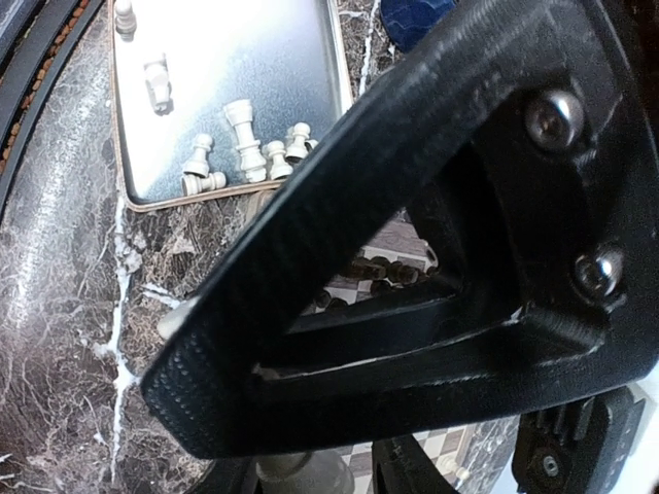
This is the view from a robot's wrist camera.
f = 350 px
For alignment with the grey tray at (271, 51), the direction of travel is left.
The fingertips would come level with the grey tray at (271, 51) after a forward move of twenty centimetres.
